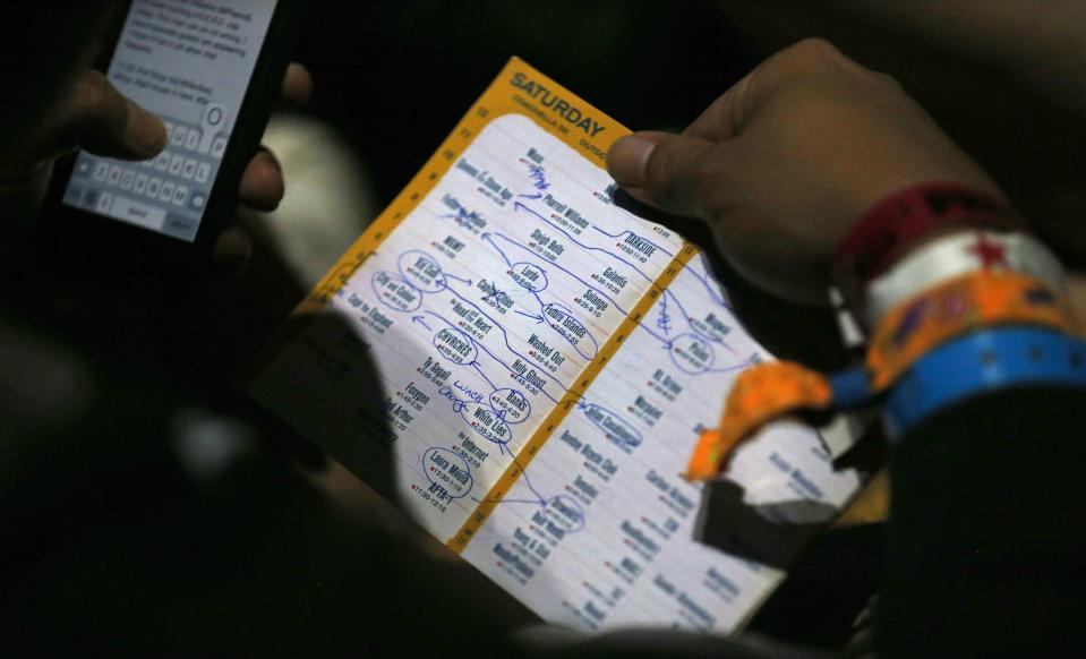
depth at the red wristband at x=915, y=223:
27.6 cm
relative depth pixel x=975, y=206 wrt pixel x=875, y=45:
-8.2 cm
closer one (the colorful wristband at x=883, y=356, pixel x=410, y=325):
the colorful wristband at x=883, y=356
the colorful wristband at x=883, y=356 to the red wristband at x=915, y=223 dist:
4.0 cm
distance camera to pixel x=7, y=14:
25.8 cm
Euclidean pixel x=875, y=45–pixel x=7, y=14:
29.3 cm
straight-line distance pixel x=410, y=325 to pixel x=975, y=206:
21.1 cm
